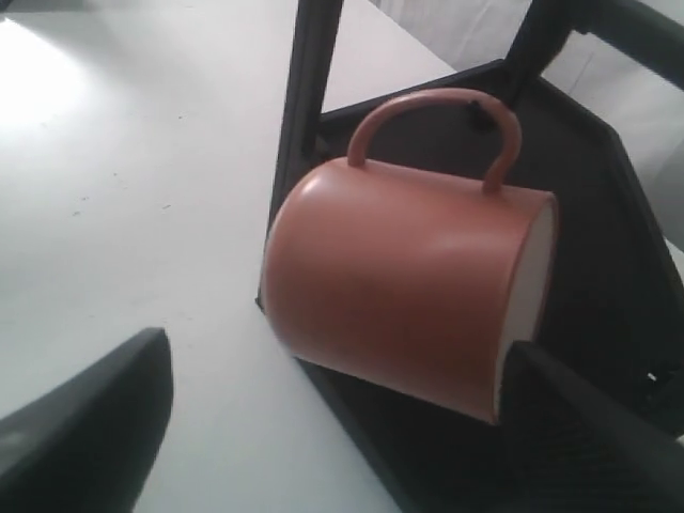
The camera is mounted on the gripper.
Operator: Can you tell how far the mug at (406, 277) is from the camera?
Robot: ~17.0cm
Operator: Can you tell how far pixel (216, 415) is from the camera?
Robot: ~36.5cm
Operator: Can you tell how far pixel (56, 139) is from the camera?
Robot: ~50.8cm
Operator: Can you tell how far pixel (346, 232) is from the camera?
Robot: ~18.1cm
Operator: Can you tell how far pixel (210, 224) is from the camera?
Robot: ~47.4cm
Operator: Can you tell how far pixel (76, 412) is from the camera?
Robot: ~7.5cm
